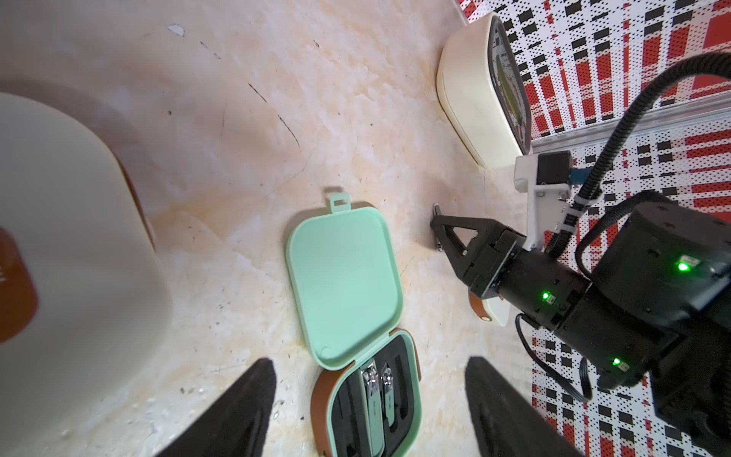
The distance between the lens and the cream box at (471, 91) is 0.31 m.
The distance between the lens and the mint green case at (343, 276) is 0.21 m.
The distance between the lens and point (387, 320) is 0.24 m.
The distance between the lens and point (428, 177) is 0.32 m.
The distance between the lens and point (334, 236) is 0.21 m.
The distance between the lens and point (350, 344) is 0.20 m.
